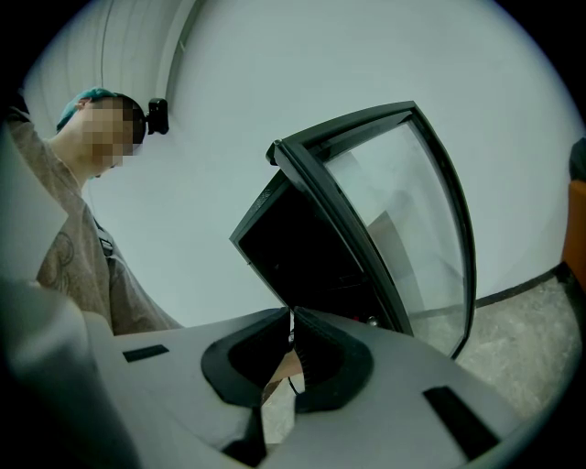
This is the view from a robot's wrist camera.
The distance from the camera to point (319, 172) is 137mm.
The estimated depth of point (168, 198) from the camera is 838mm.
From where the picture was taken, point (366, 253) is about 148mm away.
